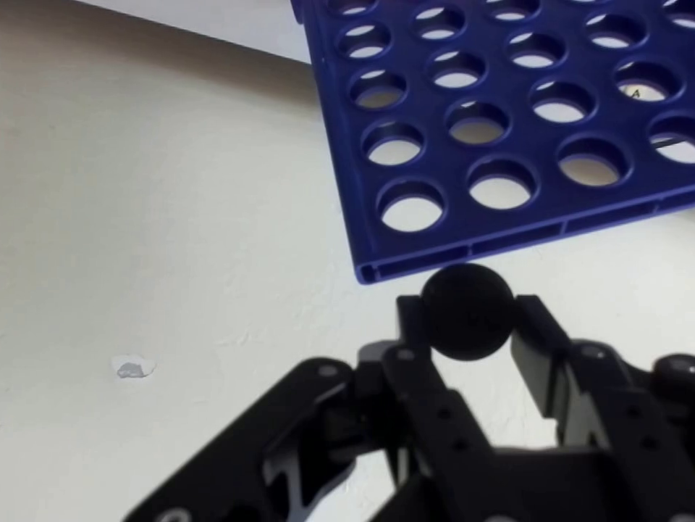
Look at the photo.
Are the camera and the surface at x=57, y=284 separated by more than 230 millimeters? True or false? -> True
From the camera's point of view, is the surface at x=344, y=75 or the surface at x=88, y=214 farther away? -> The surface at x=88, y=214
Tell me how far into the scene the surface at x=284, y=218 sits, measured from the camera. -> 402 millimeters
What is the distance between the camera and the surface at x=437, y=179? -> 204 millimeters
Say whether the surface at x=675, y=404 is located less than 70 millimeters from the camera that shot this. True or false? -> False
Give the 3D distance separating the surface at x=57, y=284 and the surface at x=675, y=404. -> 309 millimeters
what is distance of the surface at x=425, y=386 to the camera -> 107 millimeters
